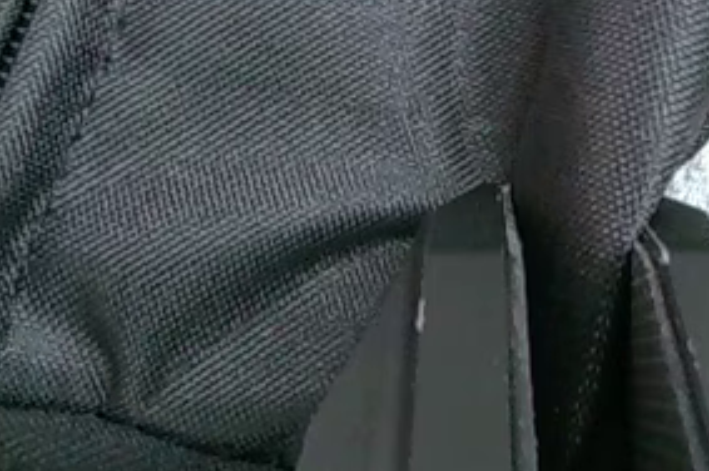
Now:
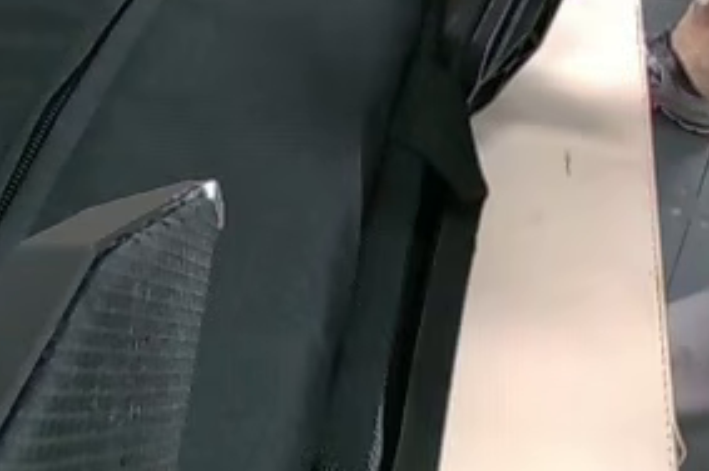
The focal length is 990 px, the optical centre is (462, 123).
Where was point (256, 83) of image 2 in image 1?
out of view
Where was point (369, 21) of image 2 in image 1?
out of view
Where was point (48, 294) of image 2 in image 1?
on the gripper
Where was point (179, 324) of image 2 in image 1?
on the gripper
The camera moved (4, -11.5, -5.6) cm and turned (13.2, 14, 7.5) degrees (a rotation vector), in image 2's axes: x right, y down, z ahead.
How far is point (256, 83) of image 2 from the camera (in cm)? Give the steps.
Same point in image 1: out of view, so can't triangulate
Depth by eye ≈ 29.7 cm
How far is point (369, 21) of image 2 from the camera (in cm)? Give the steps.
Same point in image 1: out of view, so can't triangulate
Depth by eye ≈ 32.6 cm
